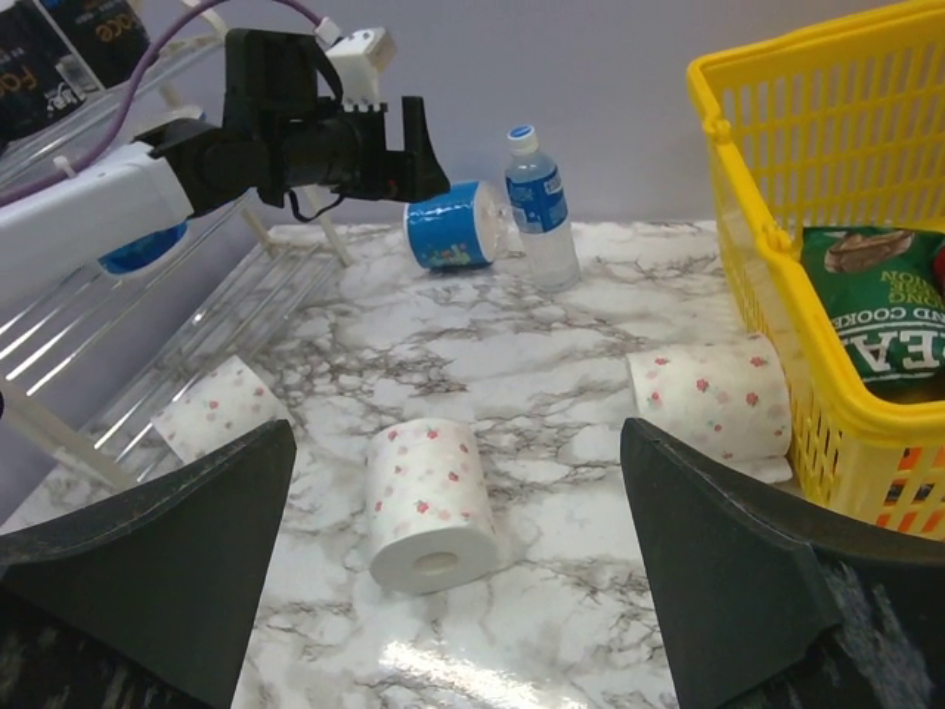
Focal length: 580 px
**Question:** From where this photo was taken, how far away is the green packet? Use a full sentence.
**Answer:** Looking through the camera, the green packet is about 52.7 cm away.

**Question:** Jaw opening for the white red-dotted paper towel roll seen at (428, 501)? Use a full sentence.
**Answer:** To fit around the white red-dotted paper towel roll seen at (428, 501), the fingers should spread 10.0 cm.

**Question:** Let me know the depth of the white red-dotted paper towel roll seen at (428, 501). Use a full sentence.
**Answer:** From the viewpoint of this photo, the white red-dotted paper towel roll seen at (428, 501) is 46.5 cm away.

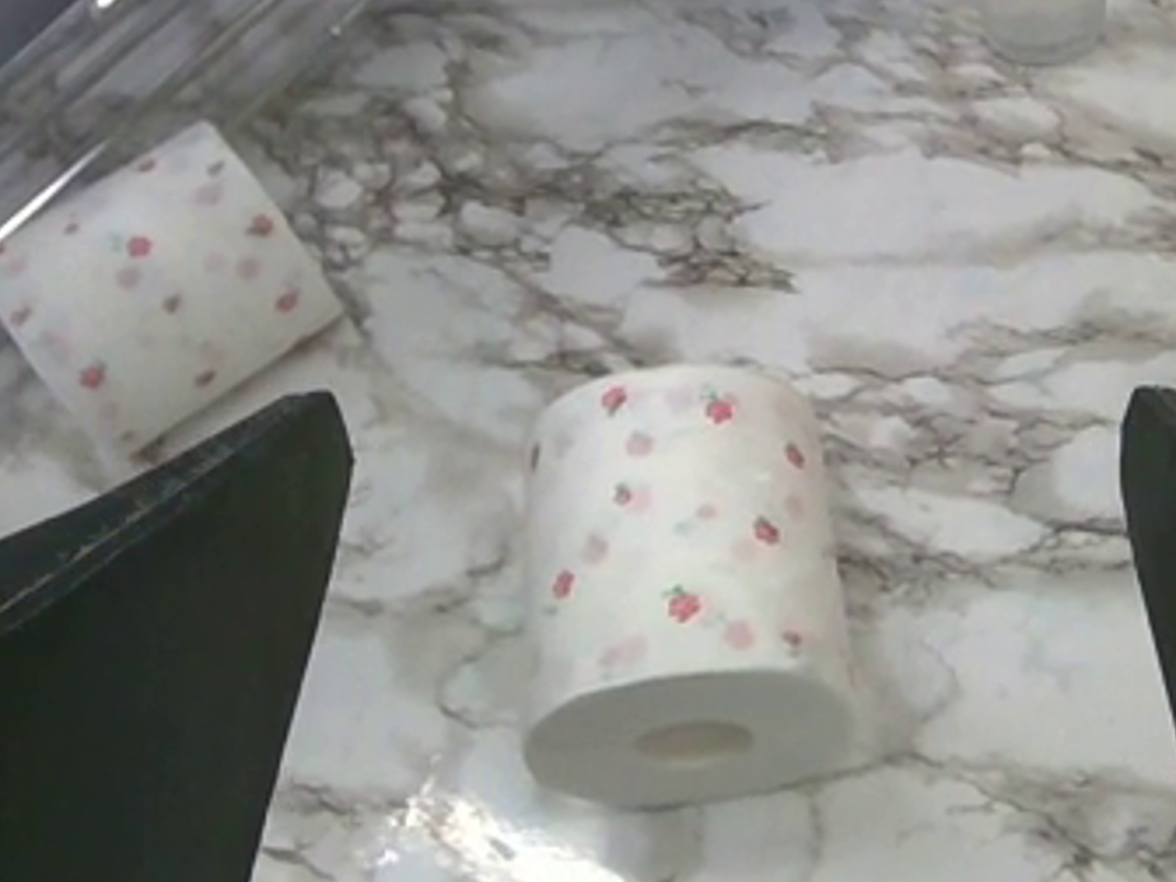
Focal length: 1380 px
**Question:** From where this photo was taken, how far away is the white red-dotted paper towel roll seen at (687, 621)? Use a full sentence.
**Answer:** Looking through the camera, the white red-dotted paper towel roll seen at (687, 621) is about 41.5 cm away.

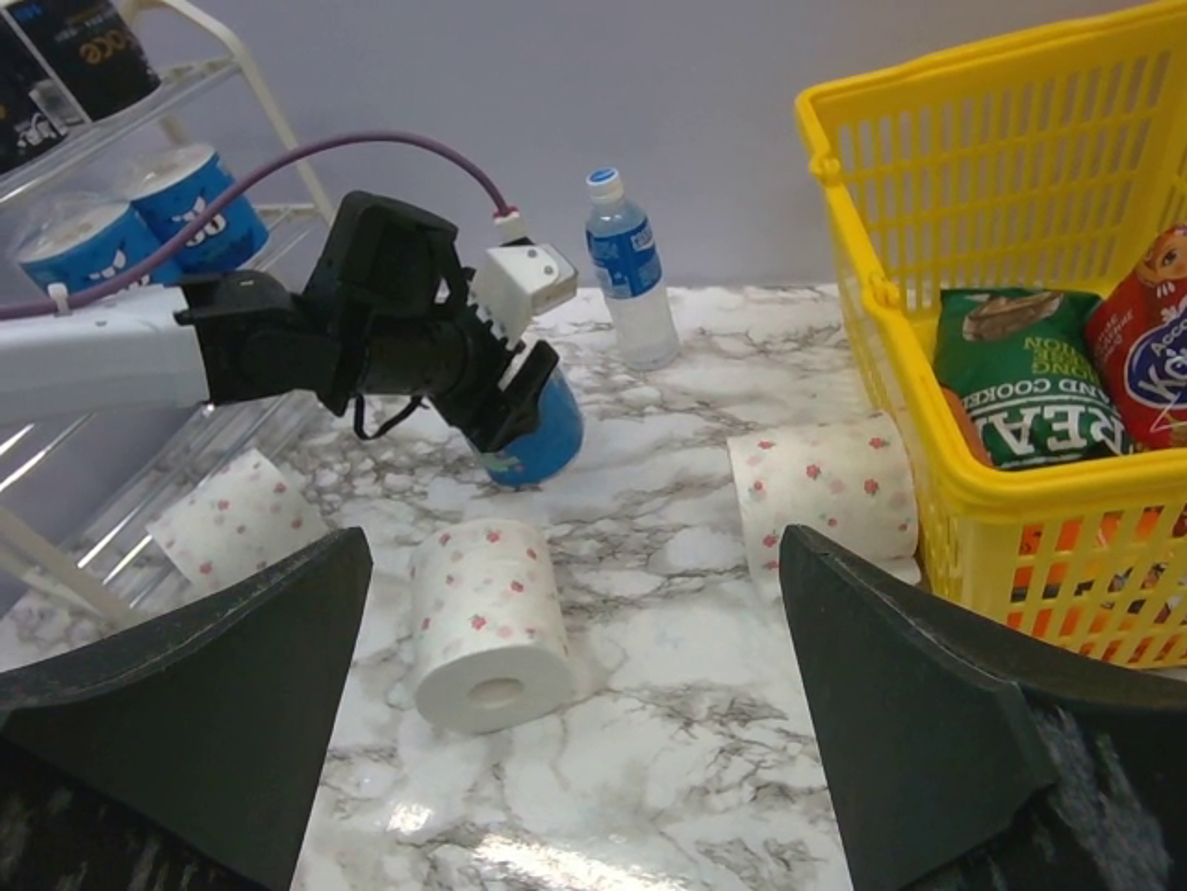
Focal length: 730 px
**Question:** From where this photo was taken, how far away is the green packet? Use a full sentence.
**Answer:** Looking through the camera, the green packet is about 55.6 cm away.

